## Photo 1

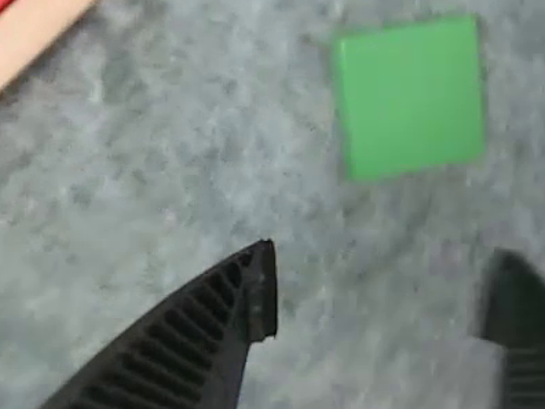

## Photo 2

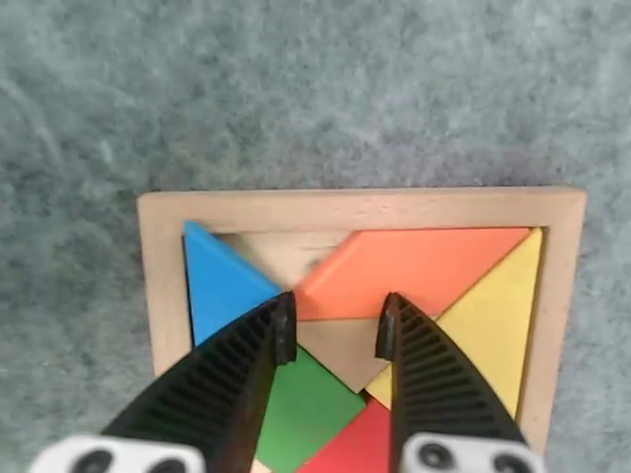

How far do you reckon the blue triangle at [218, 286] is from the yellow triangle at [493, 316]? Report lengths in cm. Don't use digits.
Eight centimetres
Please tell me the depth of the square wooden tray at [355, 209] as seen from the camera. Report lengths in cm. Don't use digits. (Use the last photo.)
Twelve centimetres
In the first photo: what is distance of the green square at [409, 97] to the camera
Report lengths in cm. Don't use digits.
Fifteen centimetres
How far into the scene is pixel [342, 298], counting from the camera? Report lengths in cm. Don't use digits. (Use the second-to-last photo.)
Seventeen centimetres
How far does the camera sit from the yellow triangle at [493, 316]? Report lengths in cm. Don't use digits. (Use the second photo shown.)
Thirteen centimetres
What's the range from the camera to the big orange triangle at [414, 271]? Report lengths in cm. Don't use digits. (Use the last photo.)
Twelve centimetres
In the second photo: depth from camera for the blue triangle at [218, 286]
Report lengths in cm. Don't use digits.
Twelve centimetres
